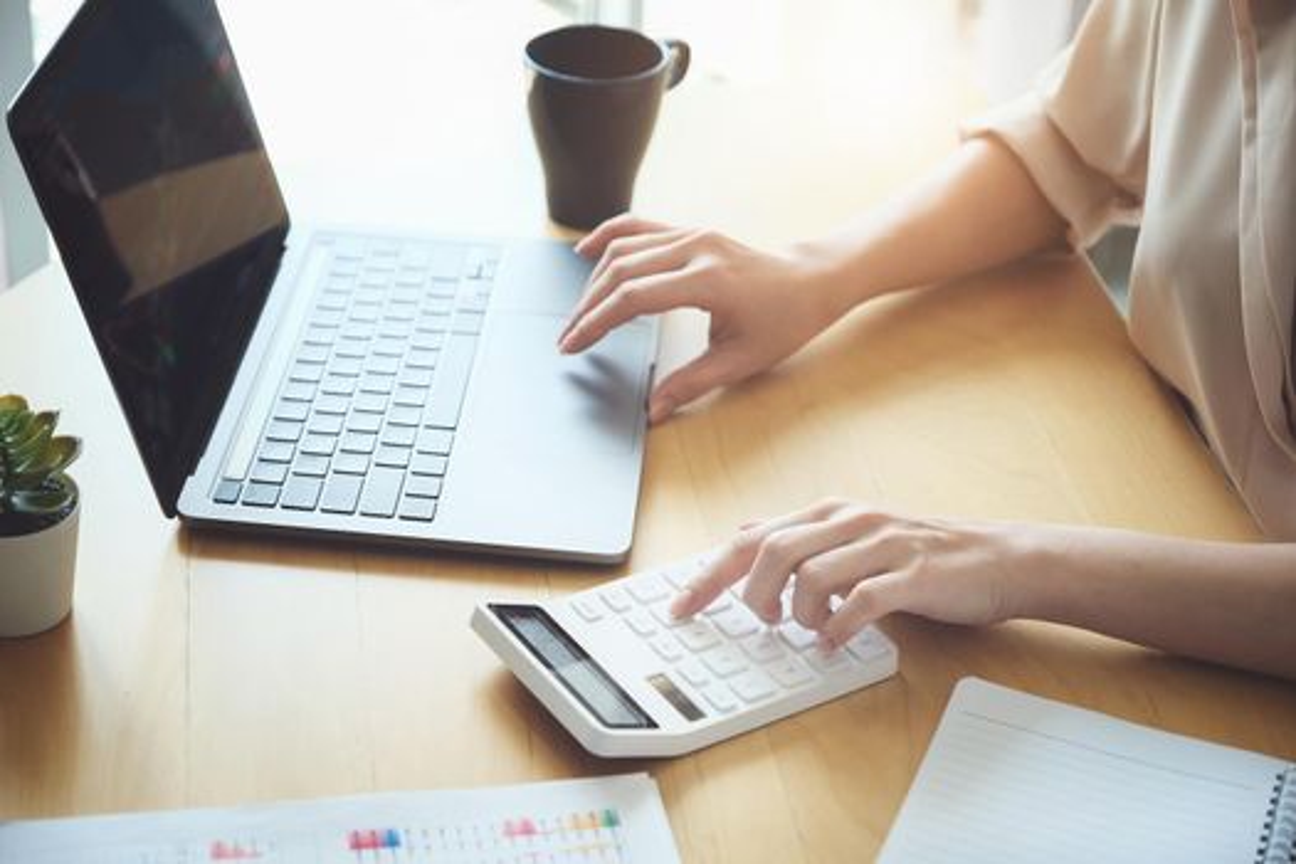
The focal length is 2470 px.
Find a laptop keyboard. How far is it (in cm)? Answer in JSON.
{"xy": [373, 383], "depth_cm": 141.9}
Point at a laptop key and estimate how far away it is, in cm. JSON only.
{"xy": [450, 383], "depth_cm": 142.9}
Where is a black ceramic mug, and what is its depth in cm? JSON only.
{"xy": [596, 114], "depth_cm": 153.9}
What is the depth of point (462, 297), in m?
1.516
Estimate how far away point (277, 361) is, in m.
1.427
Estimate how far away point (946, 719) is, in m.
1.239
